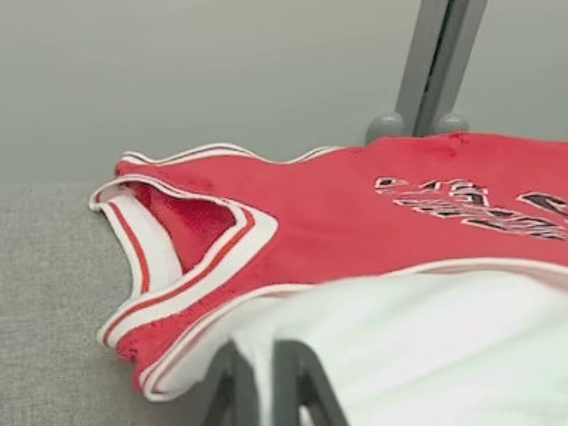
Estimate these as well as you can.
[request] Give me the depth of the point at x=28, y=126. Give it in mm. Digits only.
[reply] 686
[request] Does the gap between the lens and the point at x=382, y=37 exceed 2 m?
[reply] no
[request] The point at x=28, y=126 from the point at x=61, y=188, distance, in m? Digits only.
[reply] 0.322
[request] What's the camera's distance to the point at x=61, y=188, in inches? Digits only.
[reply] 15.5
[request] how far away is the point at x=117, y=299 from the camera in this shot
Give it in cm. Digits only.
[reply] 30.9
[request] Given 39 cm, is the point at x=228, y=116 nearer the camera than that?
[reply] no
